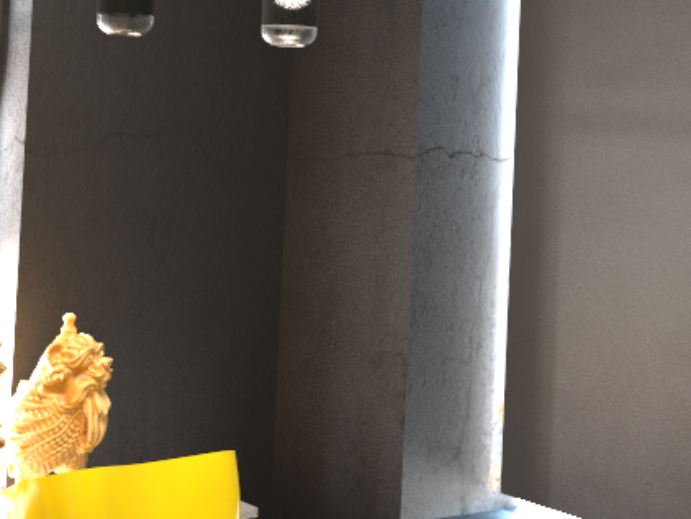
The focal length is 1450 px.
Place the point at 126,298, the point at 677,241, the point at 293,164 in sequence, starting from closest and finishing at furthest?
1. the point at 677,241
2. the point at 126,298
3. the point at 293,164

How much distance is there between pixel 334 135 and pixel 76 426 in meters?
1.47

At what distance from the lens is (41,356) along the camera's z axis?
481cm

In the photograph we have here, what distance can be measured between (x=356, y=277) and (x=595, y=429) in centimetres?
92

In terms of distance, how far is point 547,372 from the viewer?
507cm

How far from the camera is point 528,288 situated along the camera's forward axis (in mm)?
5119

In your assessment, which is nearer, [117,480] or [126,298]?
[117,480]

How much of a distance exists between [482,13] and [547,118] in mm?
420

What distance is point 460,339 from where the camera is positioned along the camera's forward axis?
511 centimetres

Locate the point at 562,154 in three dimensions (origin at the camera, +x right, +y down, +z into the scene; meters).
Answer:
(0.72, -0.36, 4.99)

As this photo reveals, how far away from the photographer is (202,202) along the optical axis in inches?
204

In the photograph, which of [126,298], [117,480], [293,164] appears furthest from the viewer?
[293,164]

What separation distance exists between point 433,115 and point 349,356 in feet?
2.94

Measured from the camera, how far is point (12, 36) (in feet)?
15.6

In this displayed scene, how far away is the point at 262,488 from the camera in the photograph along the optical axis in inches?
216

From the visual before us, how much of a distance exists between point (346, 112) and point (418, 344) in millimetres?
849

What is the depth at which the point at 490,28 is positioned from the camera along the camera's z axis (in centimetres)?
507

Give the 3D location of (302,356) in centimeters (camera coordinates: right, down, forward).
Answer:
(-16, 35, 537)

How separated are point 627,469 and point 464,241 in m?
0.89

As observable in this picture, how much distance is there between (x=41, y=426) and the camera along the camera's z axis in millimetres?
4336

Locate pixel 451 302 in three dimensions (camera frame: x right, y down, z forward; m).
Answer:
(0.35, 0.14, 5.06)

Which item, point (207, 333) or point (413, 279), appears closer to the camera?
point (413, 279)

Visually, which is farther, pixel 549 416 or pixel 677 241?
pixel 549 416
